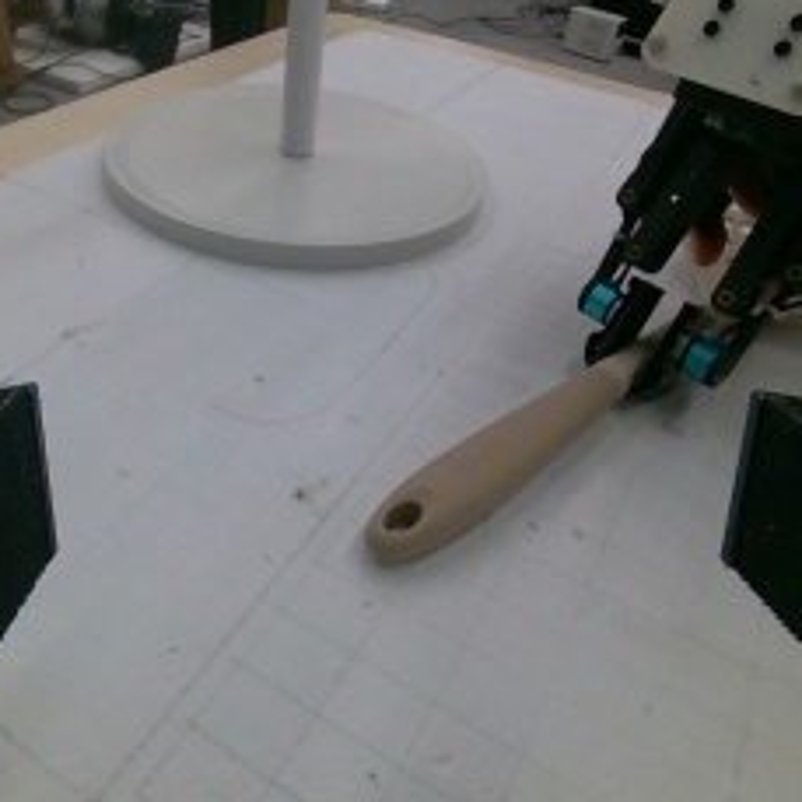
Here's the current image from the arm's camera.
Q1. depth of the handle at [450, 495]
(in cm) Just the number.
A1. 22.9

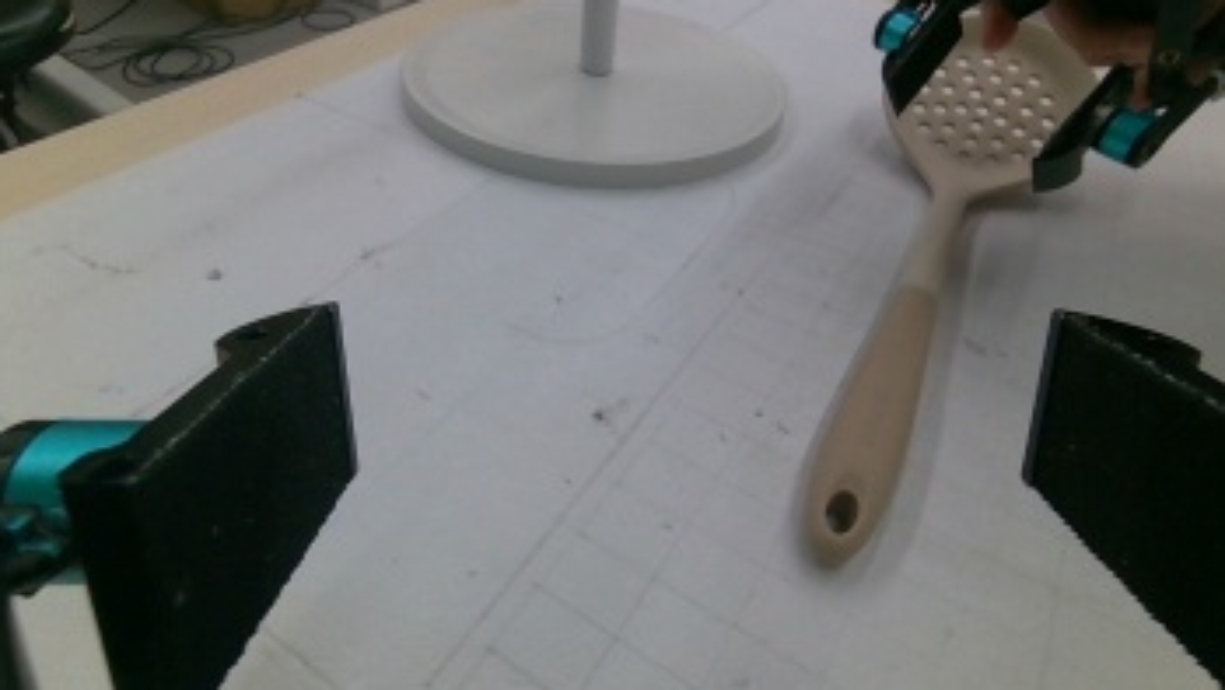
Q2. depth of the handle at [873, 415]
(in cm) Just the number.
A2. 23.4

